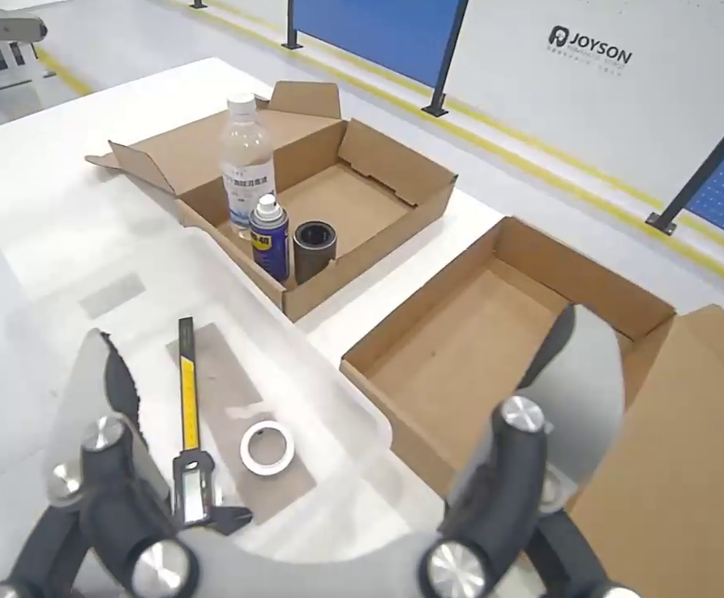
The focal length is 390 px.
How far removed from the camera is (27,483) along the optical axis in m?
0.896

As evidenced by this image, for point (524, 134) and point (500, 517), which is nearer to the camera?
point (500, 517)

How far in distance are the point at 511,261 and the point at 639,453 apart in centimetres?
27.9

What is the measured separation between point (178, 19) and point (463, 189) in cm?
317.8

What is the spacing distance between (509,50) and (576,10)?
0.366 m

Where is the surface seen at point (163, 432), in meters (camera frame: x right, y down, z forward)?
(-0.191, 0.129, 0.351)

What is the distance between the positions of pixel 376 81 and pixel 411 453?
2.986 m

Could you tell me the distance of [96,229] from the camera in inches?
20.09

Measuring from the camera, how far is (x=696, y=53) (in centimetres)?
172.9

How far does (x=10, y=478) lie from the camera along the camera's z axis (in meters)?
0.896

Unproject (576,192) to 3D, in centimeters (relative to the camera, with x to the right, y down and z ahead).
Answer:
(113.7, -56.0, 217.6)

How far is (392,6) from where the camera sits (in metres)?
2.507

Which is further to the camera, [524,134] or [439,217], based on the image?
[524,134]

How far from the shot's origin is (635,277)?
71.15 inches

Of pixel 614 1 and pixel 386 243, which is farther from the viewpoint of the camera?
pixel 614 1

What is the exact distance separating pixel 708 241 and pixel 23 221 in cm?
272.1

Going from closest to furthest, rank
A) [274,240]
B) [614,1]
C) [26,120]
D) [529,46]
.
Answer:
[274,240] < [26,120] < [614,1] < [529,46]

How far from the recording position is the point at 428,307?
1.554ft

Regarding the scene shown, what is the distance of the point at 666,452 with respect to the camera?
1.131 ft

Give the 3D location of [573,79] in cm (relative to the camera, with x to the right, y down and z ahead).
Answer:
(109.4, -113.3, 210.5)

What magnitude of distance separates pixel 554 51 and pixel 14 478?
2874 millimetres

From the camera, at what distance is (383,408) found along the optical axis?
338 millimetres

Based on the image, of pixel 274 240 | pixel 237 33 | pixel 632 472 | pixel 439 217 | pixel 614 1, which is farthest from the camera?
pixel 237 33
